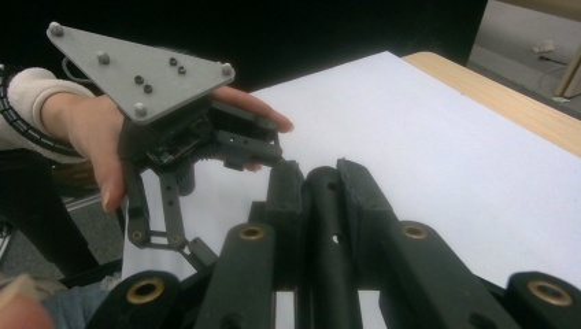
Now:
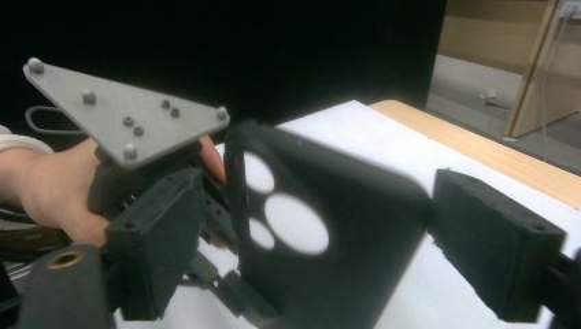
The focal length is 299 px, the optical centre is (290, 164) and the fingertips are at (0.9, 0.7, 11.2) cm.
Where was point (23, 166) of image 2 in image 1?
[68, 110]
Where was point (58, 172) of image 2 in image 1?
[94, 117]
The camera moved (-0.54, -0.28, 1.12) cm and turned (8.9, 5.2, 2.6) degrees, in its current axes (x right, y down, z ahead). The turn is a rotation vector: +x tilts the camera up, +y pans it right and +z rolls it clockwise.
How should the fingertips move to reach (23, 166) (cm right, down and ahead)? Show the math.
Match in image 1: (68, 110)
Lens distortion: small
With the camera's turn undone = (68, 110) rotated by (-8.9, -5.2, -2.6) degrees = (25, 166)
Disparity in x = 25 - 23 = 2 px, too small to triangulate
Estimated depth ≈ 19.1 cm
Right of the camera = (x - centre x) * depth / focal length = (23 - 290) * 19.1 / 299 = -17.1 cm
Down from the camera = (y - centre y) * depth / focal length = (166 - 164) * 19.1 / 299 = 0.1 cm
Offset = (right, down, depth) - fingertips = (-17.1, 0.1, 19.1) - (0.9, 0.7, 11.2) = (-18.0, -0.6, 7.9) cm
Between the fingers? no
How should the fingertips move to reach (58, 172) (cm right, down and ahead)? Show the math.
Match in image 1: (94, 117)
Lens distortion: small
With the camera's turn undone = (94, 117) rotated by (-8.9, -5.2, -2.6) degrees = (54, 172)
Disparity in x = 54 - 58 = -4 px, too small to triangulate
Estimated depth ≈ 17.5 cm
Right of the camera ≈ -13.8 cm
Down from the camera ≈ 0.4 cm
Offset = (right, down, depth) - fingertips = (-13.8, 0.4, 17.5) - (0.9, 0.7, 11.2) = (-14.7, -0.3, 6.3) cm
Between the fingers? no
